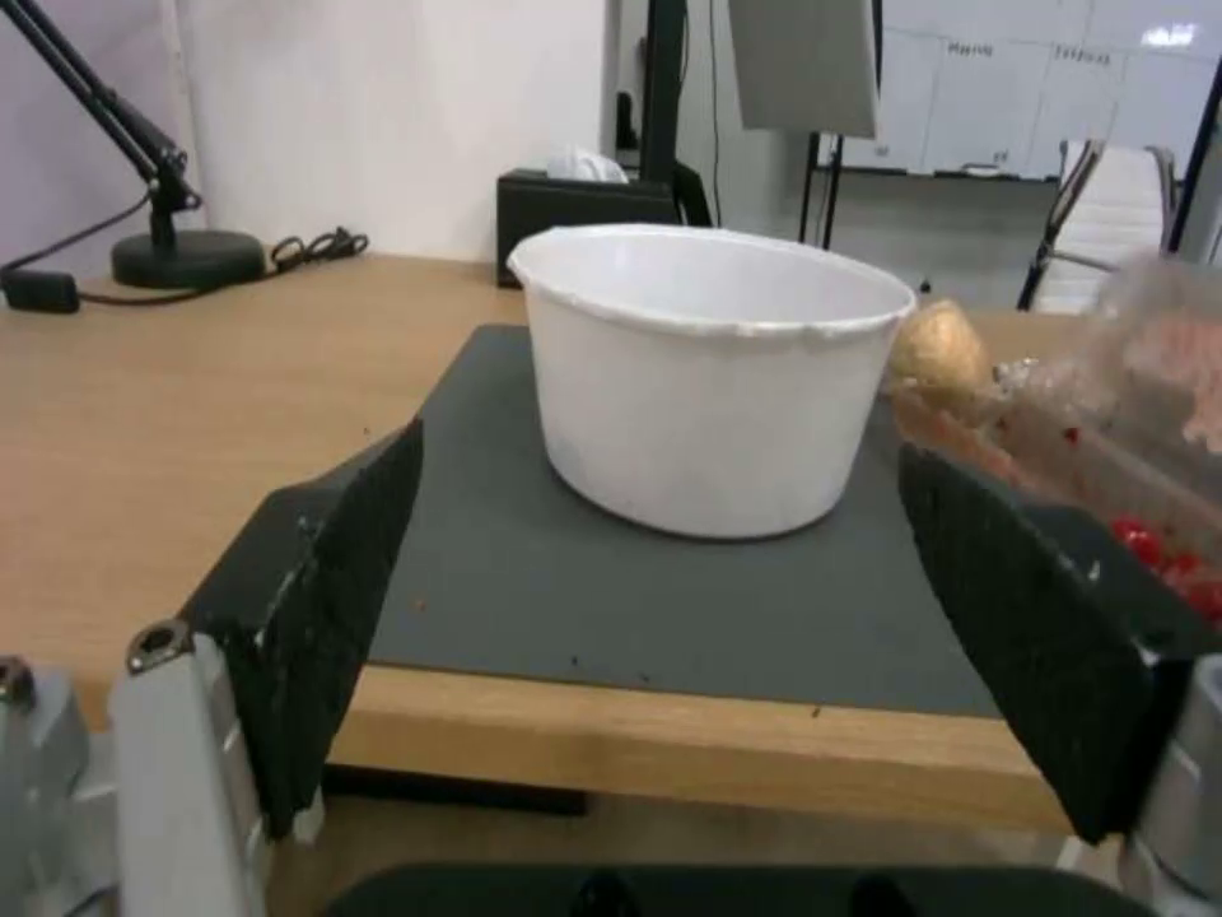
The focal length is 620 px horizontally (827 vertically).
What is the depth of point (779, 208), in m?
2.971
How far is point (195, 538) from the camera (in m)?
0.299
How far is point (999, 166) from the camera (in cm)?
272.2
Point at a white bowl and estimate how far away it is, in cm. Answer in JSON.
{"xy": [710, 361], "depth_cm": 27.1}
